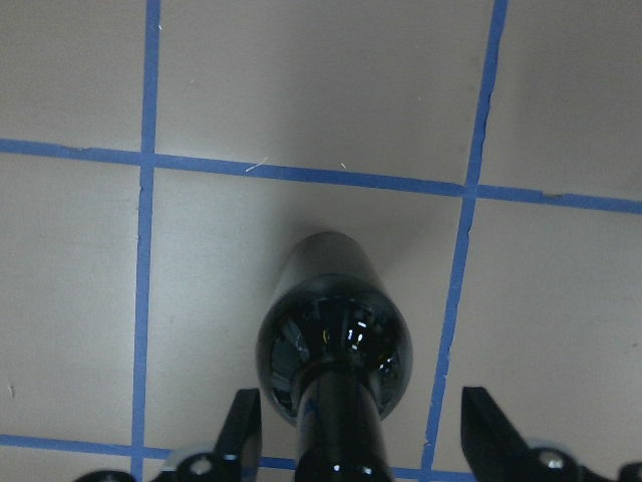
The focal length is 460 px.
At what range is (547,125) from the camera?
1.115 feet

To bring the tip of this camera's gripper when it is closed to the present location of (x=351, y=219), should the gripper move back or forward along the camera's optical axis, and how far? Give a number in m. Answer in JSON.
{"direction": "forward", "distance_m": 0.191}

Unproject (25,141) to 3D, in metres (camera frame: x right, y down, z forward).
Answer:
(-0.220, -0.073, 0.339)

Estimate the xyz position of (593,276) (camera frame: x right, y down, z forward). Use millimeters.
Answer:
(209, 29, 361)

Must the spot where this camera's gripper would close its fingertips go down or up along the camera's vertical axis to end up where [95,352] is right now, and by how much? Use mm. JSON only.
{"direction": "down", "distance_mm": 32}

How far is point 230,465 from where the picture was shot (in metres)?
0.113

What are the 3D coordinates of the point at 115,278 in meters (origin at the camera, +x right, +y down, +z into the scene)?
(-0.162, 0.030, 0.358)

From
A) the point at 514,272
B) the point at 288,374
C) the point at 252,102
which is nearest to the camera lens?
the point at 288,374

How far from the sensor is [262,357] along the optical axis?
0.207m

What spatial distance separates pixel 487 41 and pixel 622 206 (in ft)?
0.529

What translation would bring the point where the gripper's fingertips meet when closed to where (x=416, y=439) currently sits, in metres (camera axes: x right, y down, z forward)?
(0.064, 0.107, 0.225)

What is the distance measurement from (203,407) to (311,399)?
250 mm

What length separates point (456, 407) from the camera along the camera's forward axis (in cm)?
38.0

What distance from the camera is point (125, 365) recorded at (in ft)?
1.218

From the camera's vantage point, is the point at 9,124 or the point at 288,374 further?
the point at 9,124

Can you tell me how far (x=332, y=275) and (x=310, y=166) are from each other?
0.145 meters

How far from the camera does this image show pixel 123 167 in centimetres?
34.3

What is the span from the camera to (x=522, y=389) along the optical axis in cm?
37.8

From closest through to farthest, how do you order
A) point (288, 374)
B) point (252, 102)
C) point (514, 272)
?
point (288, 374) → point (252, 102) → point (514, 272)

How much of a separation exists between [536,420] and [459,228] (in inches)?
6.92

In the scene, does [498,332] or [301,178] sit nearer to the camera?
[301,178]

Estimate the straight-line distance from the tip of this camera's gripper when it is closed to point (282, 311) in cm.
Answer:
6.0

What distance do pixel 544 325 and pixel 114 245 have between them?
0.340 meters

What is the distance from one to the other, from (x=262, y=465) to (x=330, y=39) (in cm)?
34.1

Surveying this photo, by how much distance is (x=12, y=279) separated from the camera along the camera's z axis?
0.358 m

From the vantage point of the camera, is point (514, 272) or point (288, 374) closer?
point (288, 374)

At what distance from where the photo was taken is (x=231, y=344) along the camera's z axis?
1.210 ft
